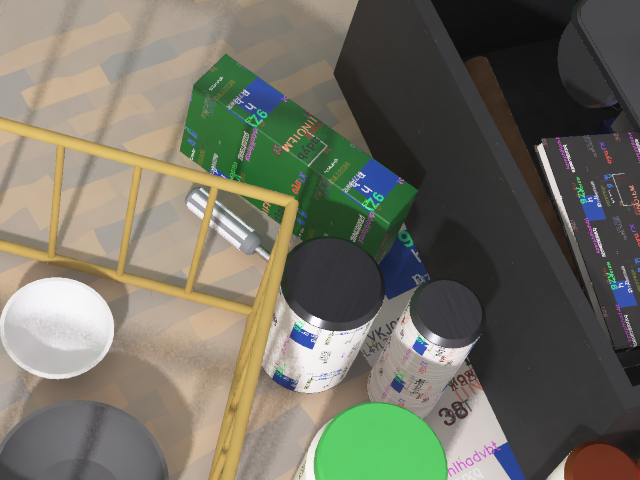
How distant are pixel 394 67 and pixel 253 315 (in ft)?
0.717

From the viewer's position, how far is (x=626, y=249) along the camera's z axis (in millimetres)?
1002

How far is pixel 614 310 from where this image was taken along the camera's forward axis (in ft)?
3.201

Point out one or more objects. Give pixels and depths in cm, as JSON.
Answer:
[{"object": "can", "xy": [427, 345], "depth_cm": 95.8}]

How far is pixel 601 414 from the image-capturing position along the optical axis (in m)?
0.938

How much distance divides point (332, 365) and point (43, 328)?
8.30 inches

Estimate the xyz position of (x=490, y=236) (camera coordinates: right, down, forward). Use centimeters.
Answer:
(12.1, -0.2, 102.3)

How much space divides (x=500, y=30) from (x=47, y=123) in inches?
15.47

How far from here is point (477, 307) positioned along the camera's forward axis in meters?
0.969

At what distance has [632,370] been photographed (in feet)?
3.687

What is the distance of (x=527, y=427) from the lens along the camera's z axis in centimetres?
103.9

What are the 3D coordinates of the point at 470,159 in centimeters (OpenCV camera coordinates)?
(10.7, -5.7, 102.4)

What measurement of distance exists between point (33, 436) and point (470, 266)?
0.337m

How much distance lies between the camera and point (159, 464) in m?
0.969

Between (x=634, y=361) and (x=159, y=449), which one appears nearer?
(x=159, y=449)

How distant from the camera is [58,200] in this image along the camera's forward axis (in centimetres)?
99.6

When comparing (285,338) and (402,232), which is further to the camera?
(402,232)

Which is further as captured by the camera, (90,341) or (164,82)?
(164,82)
